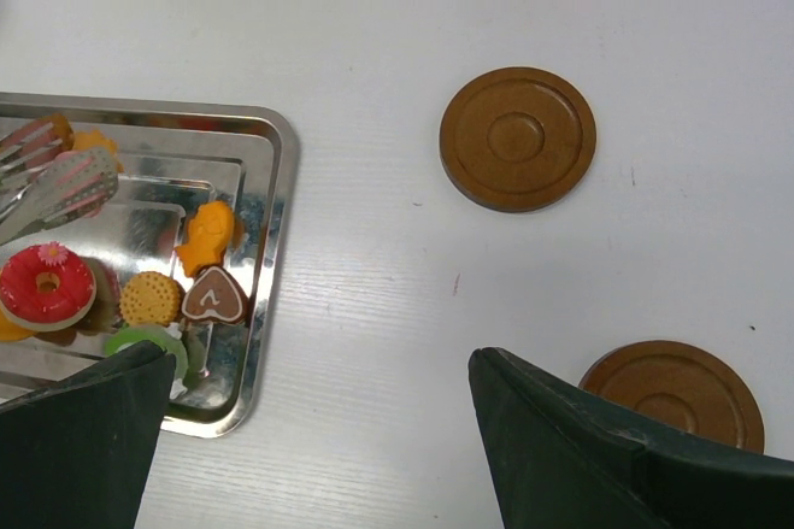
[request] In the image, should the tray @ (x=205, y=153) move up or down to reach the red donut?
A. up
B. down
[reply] B
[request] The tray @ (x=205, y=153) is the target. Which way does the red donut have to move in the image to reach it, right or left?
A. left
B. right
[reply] B
